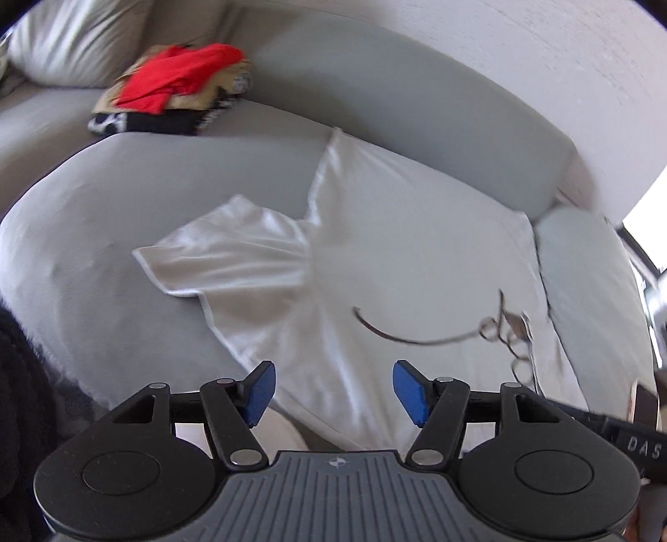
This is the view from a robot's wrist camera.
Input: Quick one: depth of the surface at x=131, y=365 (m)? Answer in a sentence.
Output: Looking through the camera, the surface at x=131, y=365 is about 0.200m away.
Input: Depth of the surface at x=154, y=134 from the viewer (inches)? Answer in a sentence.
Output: The surface at x=154, y=134 appears at a camera distance of 15.9in.
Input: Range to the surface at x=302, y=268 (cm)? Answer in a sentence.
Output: The surface at x=302, y=268 appears at a camera distance of 29.0cm.
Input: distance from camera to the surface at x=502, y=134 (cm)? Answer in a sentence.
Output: Seen from the camera, the surface at x=502, y=134 lies at a depth of 54.0cm.
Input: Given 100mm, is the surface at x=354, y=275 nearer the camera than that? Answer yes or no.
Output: No.
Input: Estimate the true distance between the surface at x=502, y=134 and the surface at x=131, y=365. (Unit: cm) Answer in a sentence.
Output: Measured in 3D, the distance from the surface at x=502, y=134 to the surface at x=131, y=365 is 73.9cm.
